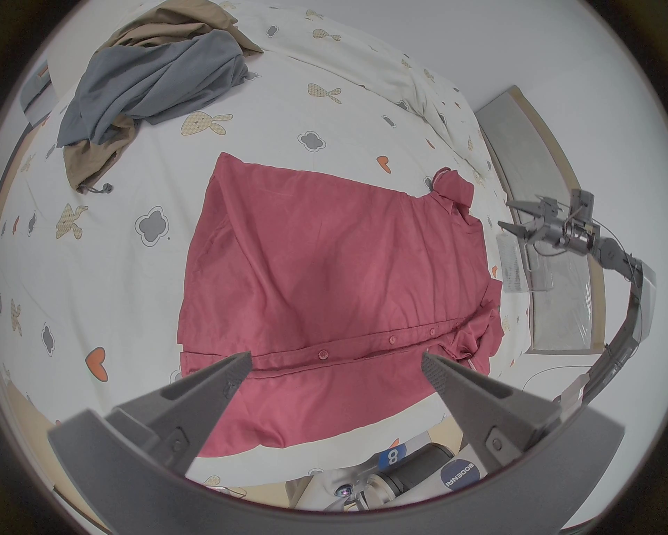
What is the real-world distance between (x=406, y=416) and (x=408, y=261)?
0.880 feet

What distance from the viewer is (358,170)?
11.27 inches

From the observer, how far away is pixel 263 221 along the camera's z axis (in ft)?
0.656

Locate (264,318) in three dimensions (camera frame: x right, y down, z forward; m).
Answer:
(-0.073, 0.053, 0.180)

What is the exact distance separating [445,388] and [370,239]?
0.716 ft

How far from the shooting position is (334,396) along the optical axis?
18.5 cm

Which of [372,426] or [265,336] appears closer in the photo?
[265,336]

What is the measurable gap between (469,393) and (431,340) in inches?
10.41

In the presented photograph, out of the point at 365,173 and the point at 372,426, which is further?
the point at 365,173

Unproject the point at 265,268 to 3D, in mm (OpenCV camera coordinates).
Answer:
(-72, 0, 184)

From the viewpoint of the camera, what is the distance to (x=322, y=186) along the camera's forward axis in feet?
0.796

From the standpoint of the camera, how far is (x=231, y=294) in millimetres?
173

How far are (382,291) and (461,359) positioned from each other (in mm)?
237

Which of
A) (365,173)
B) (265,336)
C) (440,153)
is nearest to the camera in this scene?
(265,336)

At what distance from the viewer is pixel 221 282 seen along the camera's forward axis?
0.561ft

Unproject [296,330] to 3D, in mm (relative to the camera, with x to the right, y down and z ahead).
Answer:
(-42, 69, 194)

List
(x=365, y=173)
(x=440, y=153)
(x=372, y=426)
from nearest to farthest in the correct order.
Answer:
(x=372, y=426)
(x=365, y=173)
(x=440, y=153)

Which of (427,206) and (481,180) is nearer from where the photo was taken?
(427,206)

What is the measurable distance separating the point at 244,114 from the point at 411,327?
0.443m

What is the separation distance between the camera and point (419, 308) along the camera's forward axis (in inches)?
11.06

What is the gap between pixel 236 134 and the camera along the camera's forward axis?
8.35 inches

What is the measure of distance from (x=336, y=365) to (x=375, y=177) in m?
0.304

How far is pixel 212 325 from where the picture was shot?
0.530ft
